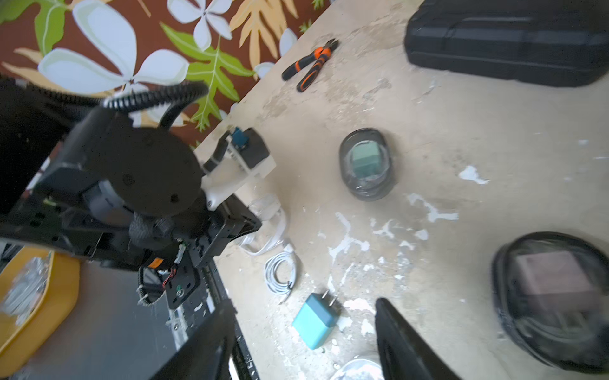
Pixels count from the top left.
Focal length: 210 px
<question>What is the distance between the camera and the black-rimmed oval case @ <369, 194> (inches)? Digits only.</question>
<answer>12</answer>
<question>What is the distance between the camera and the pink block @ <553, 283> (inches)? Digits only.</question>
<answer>7</answer>
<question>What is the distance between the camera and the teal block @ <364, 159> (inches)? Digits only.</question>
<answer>13</answer>
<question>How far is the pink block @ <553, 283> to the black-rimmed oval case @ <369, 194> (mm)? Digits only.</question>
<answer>189</answer>
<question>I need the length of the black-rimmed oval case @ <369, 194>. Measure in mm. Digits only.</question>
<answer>108</answer>
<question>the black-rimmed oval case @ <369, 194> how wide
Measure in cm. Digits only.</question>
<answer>7</answer>
